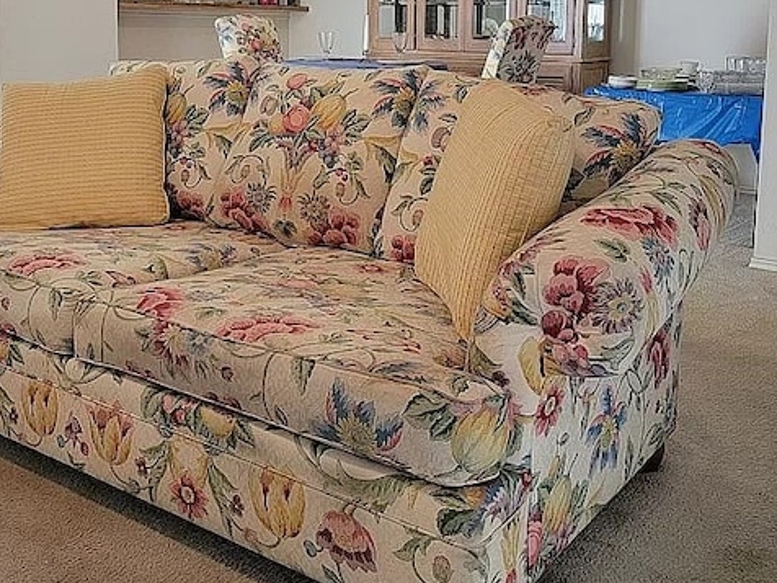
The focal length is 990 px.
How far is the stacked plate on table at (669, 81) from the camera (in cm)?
471.9
